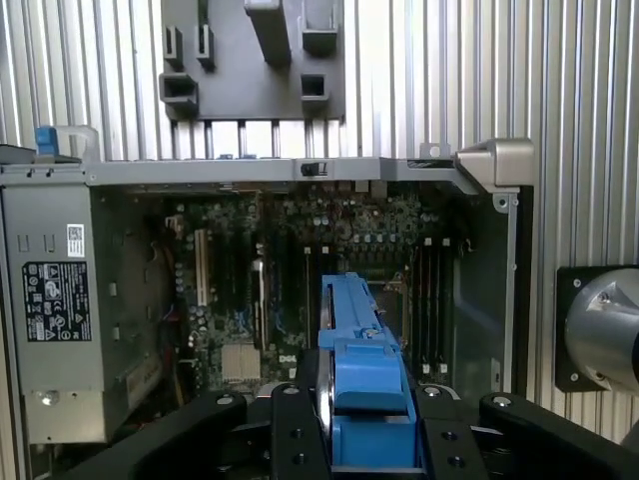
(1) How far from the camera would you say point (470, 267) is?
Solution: about 0.419 m
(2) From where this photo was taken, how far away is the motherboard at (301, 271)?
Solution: about 0.458 m
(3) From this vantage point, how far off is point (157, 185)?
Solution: about 0.309 m
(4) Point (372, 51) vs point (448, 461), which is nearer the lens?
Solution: point (448, 461)
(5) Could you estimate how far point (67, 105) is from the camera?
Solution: about 0.448 m
